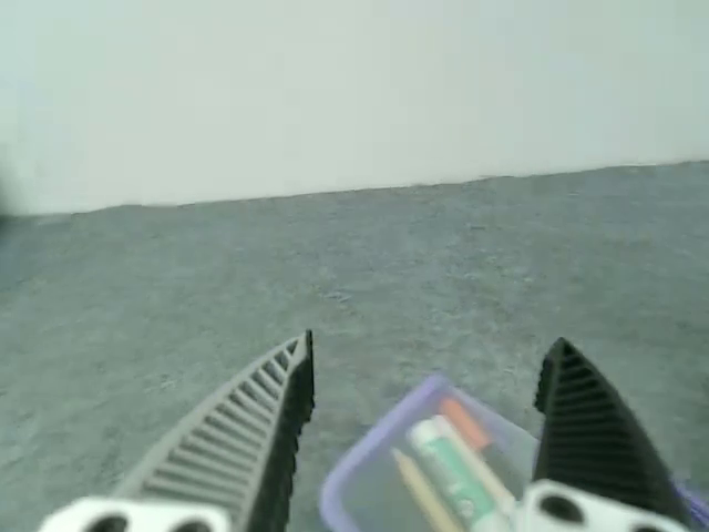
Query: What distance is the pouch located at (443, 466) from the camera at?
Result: I'd estimate 30.5 centimetres.
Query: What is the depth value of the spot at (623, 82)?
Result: Somewhere near 56.6 centimetres.
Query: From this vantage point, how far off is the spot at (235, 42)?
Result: 44.4 centimetres from the camera.
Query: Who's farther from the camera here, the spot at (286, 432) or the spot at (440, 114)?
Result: Looks like the spot at (440, 114).
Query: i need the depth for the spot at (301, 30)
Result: Its depth is about 45.2 centimetres.
